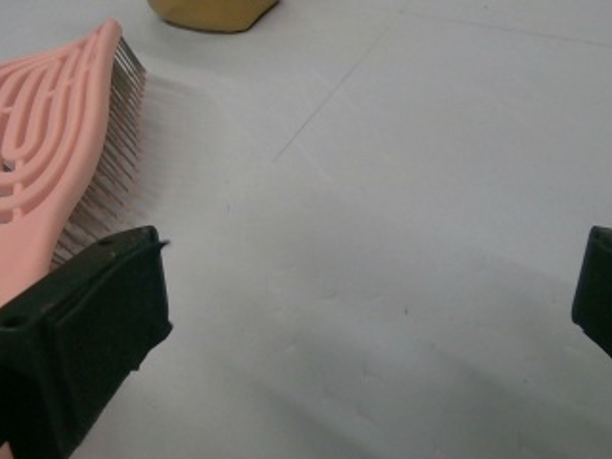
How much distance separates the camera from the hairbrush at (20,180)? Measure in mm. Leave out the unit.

143

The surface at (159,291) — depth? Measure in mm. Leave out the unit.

87

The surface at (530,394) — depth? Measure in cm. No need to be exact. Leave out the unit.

11

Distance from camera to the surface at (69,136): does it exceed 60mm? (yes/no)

Yes.

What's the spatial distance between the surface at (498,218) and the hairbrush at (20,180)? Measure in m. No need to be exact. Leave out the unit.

0.16

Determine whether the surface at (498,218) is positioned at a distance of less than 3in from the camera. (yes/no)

No.

